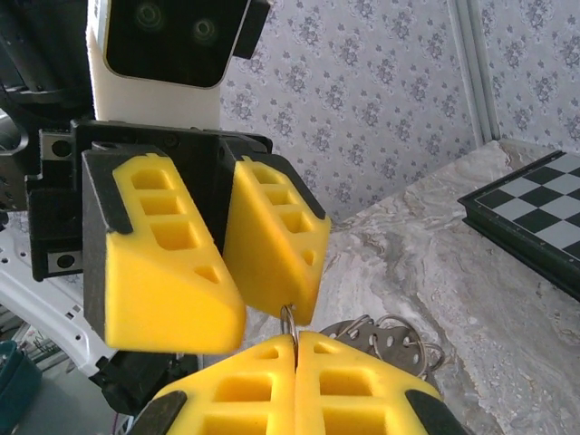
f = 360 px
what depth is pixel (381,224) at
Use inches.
Close to 26.6 inches.

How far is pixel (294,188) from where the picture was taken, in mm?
Estimated at 134 millimeters.

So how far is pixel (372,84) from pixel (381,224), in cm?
Best guess: 28.4 centimeters.

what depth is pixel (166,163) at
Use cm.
11.4 centimeters.

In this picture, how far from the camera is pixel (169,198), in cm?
Around 10.2 centimeters.

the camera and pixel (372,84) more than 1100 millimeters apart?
Nope

